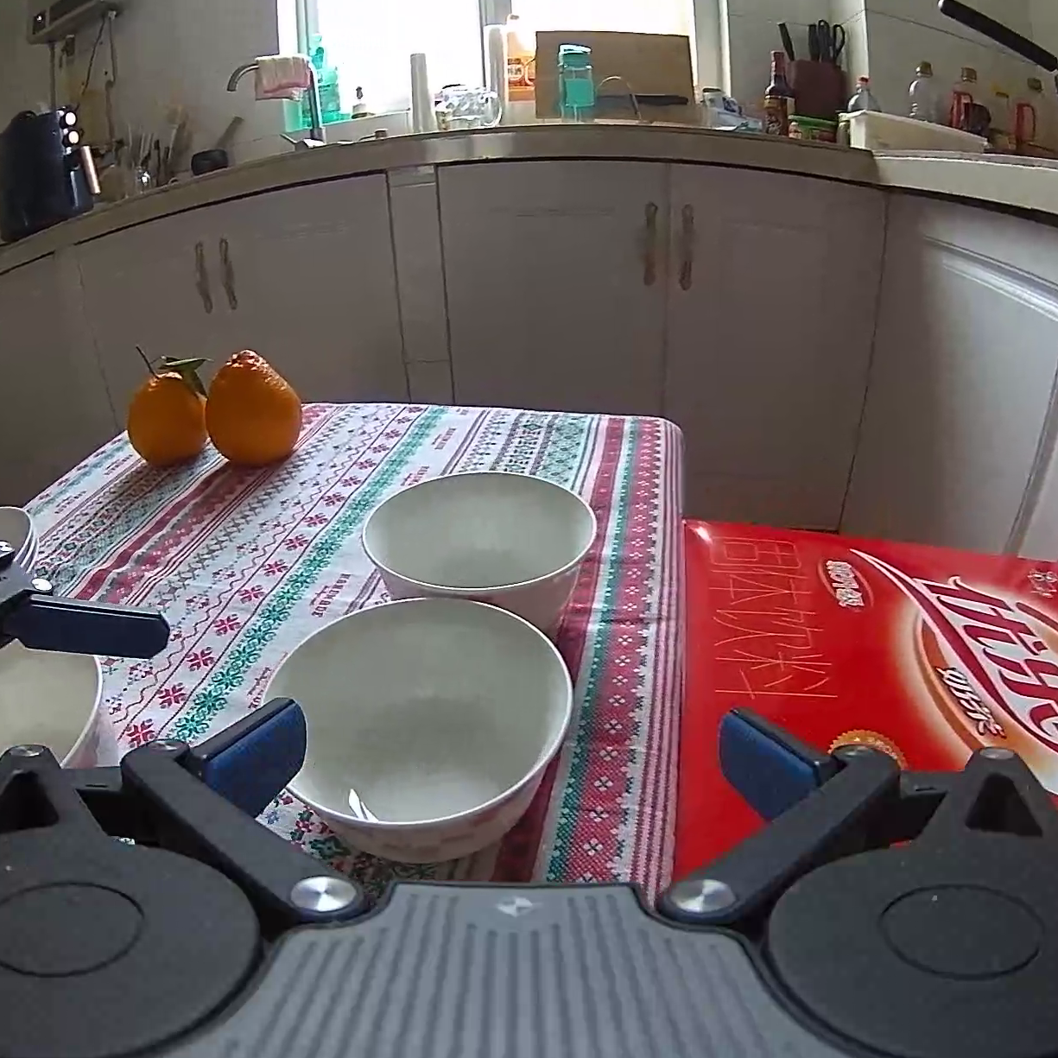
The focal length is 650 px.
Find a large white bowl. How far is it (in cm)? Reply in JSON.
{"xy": [504, 541], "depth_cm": 34.4}
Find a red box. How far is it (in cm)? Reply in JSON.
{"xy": [927, 655], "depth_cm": 29.6}
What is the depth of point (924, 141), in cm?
73.3
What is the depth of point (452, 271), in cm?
101.9
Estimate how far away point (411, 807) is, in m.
0.228
